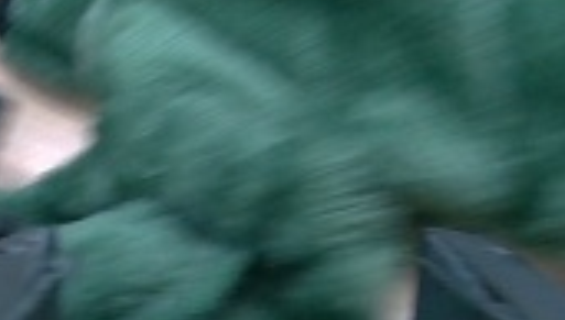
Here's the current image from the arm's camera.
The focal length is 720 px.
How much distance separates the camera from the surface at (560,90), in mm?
131 millimetres.
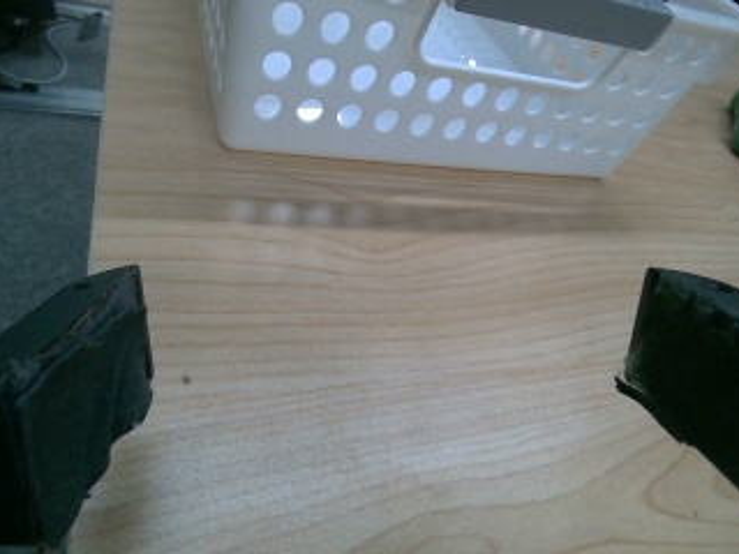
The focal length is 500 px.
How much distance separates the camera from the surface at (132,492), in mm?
102 millimetres.
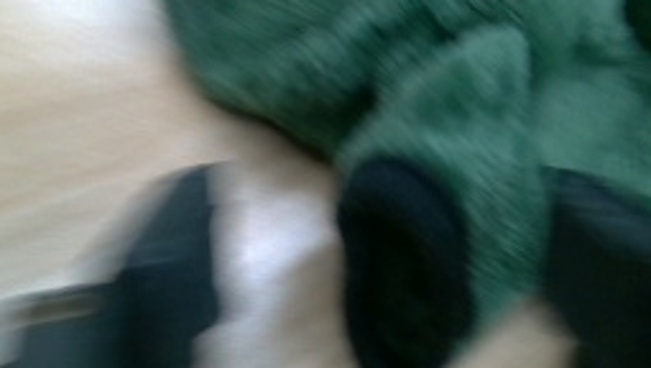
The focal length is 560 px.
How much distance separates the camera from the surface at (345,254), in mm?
119 millimetres.
